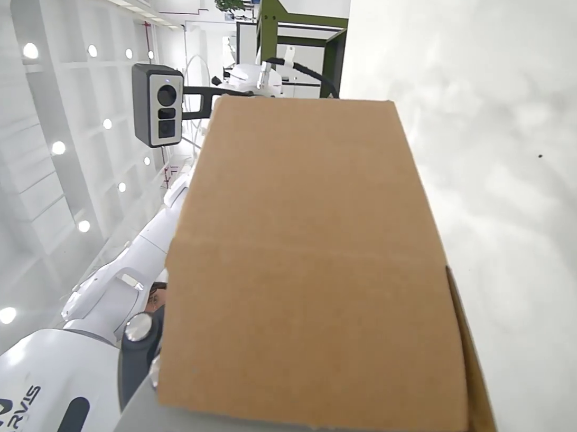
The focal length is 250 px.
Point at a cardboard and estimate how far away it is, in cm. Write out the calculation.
Position in the image: (315, 305)
Opposite edges: (169, 283), (456, 296)
Size in pixels = sqrt((456 - 169)^2 + (296 - 283)^2) = 287 px
Real size: about 7.2 cm
Depth = focal length * real size / size in pixels = 250 * 7.2 / 287 = 6.3 cm
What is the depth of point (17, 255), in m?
3.235
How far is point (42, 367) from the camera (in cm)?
27.2
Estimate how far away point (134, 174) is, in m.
5.574
